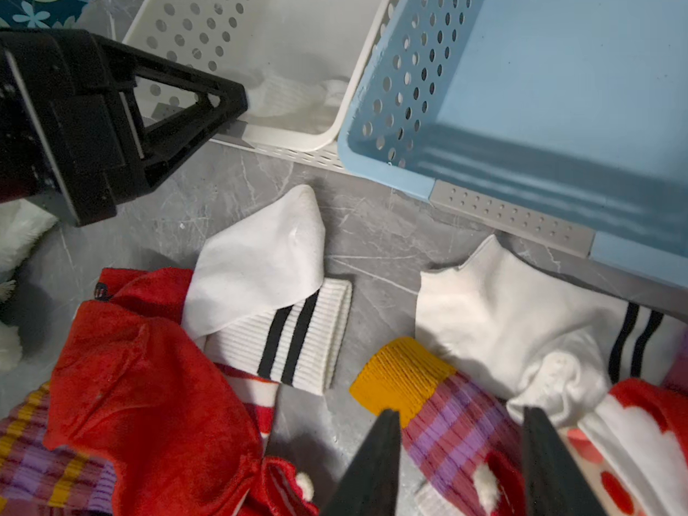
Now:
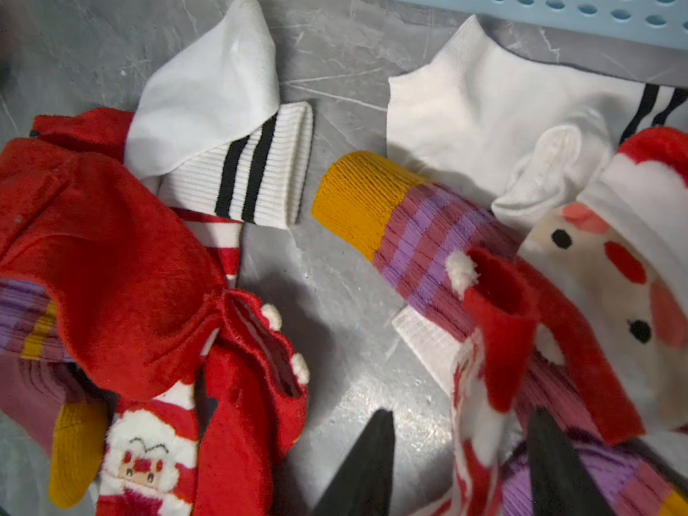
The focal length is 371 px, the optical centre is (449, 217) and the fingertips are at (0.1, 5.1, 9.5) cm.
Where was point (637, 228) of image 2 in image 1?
[626, 464]
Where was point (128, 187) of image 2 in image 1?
[184, 350]
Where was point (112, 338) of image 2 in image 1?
[154, 502]
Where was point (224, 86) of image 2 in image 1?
[275, 256]
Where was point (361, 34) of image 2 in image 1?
[397, 225]
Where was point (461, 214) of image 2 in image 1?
[481, 412]
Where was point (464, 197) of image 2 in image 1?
[482, 388]
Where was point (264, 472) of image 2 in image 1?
out of view
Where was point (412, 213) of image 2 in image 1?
[440, 407]
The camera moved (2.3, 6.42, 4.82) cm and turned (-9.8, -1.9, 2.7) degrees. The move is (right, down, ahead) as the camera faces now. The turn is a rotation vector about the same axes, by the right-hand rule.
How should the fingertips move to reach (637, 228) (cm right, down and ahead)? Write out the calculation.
Same point in image 1: (626, 464)
Lens distortion: small, but non-square pixels can throw off triangulation
Estimated depth ≈ 12.5 cm
Right of the camera = (x - centre x) × depth / focal length = (637 - 449) × 12.5 / 371 = 6.3 cm
Down from the camera = (y - centre y) × depth / focal length = (228 - 217) × 12.5 / 371 = 0.4 cm
From the fingertips = (right, down, depth) - fingertips = (6.3, 0.4, 12.5) - (0.1, 5.1, 9.5) = (6.2, -4.7, 3.0) cm
Between the fingers? no
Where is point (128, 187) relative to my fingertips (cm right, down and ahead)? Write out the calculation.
Same point in image 1: (184, 350)
Lens distortion: small, but non-square pixels can throw off triangulation
Estimated depth ≈ 21.8 cm
Right of the camera ≈ -19.0 cm
Down from the camera ≈ -1.7 cm
From the fingertips = (right, down, depth) - fingertips = (-19.0, -1.7, 21.8) - (0.1, 5.1, 9.5) = (-19.1, -6.8, 12.3) cm
Between the fingers? no
